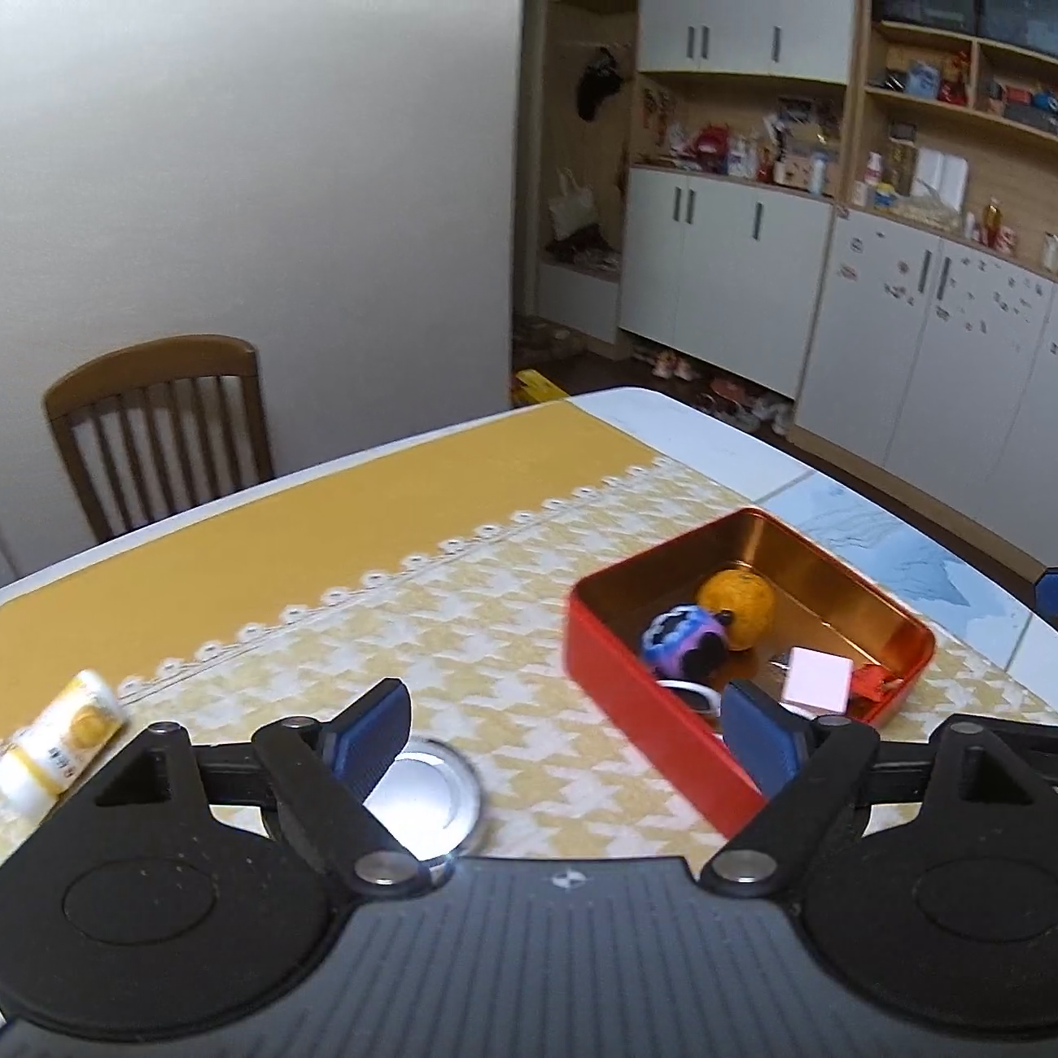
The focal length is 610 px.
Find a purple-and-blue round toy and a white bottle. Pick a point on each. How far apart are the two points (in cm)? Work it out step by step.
Purple-and-blue round toy: at (684, 644), depth ≈ 34.7 cm
White bottle: at (73, 740), depth ≈ 26.8 cm
Offset in the image plane ≈ 37.6 cm
Depth offset = 34.7 - 26.8 = 7.9 cm
Distance = √(offset in the image plane² + depth offset²) = √(37.6² + 7.9²) = 38.4 cm
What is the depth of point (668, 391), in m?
2.625
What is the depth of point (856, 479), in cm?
210.4
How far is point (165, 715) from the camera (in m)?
0.333
